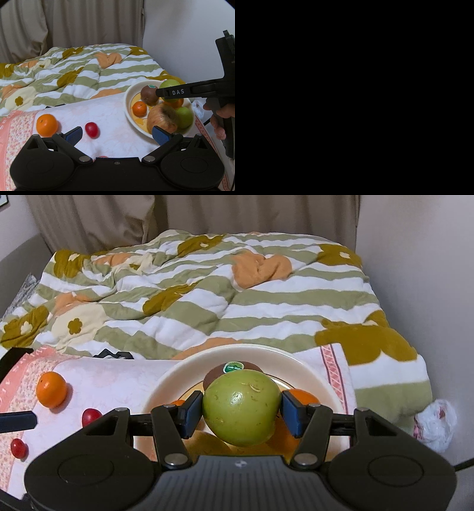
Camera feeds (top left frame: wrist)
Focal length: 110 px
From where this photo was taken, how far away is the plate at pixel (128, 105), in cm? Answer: 27.1
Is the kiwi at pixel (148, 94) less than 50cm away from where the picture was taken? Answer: Yes
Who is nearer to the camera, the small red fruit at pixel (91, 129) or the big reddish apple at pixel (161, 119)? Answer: big reddish apple
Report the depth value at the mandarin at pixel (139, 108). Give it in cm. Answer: 25.4
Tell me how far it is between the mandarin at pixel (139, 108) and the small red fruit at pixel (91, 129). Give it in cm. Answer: 11.8
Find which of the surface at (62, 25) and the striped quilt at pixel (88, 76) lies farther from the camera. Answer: surface at (62, 25)
